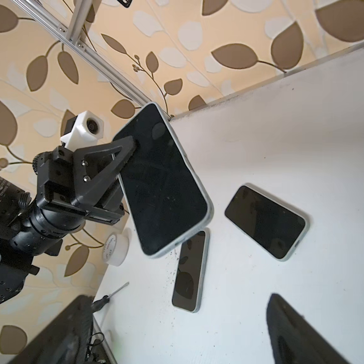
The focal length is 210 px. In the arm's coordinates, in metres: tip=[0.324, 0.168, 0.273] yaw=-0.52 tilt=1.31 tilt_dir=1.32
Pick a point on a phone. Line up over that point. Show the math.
Phone: pixel (266, 222)
Where the gripper would land: (346, 353)
Error right in the picture ≈ -0.036 m
Error up in the picture ≈ 0.170 m
Picture right, in the arm's axes = (cos(yaw), sin(yaw)) = (cos(-0.52), sin(-0.52)) = (0.868, -0.497)
Picture up, in the arm's axes = (-sin(yaw), cos(yaw)) = (0.497, 0.868)
Move = error right * picture right + error up * picture up = -0.036 * (0.868, -0.497) + 0.170 * (0.497, 0.868) = (0.053, 0.165) m
Target = tip + move = (0.324, 0.168) + (0.053, 0.165) = (0.377, 0.333) m
Distance to move = sqrt(0.053^2 + 0.165^2) = 0.173 m
Lined up to begin with (within 0.02 m)? 0.173 >= 0.02, so no
